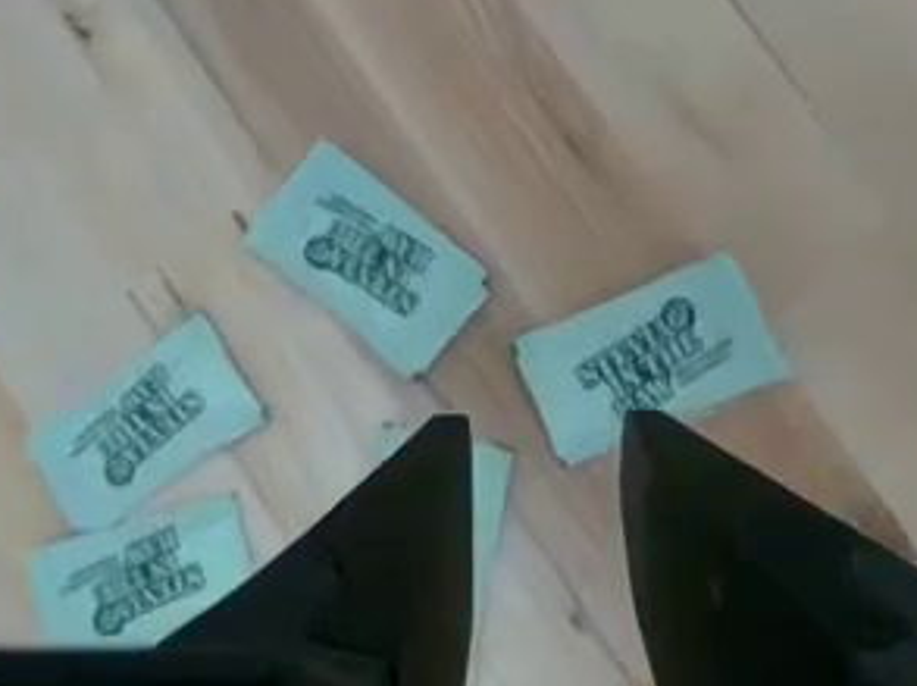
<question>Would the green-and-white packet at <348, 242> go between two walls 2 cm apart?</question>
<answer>No</answer>
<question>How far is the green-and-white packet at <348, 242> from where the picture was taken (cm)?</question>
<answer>Roughly 26.8 cm from the viewpoint.</answer>
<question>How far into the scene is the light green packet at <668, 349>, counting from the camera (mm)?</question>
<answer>The light green packet at <668, 349> sits about 255 mm away.</answer>
